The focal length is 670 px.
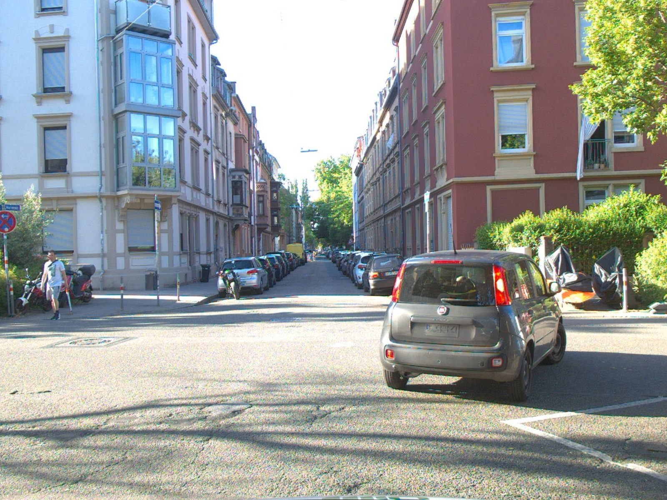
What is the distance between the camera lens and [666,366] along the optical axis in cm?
881

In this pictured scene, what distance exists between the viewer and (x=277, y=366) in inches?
351

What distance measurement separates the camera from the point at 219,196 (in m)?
45.0

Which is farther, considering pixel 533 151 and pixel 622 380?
pixel 533 151

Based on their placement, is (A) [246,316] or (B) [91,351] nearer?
(B) [91,351]

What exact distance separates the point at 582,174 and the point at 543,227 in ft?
16.0

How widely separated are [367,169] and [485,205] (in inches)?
1971

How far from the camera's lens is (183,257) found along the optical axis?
32.4 meters

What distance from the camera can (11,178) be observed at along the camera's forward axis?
95.7 feet

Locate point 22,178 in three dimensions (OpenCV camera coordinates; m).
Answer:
(-13.40, -2.92, 29.11)

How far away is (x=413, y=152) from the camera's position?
38.4 metres

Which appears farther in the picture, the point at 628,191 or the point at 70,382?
the point at 628,191

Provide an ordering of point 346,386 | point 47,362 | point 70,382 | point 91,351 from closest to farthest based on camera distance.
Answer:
point 346,386, point 70,382, point 47,362, point 91,351

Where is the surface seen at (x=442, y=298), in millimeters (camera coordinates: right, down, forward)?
(1154, 484, 7092)

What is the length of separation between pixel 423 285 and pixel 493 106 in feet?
67.7

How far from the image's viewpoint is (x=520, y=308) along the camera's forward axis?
687 centimetres

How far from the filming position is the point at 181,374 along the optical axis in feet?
28.3

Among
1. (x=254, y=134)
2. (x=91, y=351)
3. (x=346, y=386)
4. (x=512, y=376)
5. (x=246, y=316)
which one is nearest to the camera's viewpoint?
(x=512, y=376)

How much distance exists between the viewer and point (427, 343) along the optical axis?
7104mm

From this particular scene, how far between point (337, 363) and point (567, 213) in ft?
49.9

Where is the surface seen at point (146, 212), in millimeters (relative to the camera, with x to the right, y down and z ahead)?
(-8249, -1562, 29813)

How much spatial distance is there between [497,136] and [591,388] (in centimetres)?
1976

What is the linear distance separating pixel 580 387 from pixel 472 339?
1.74 metres
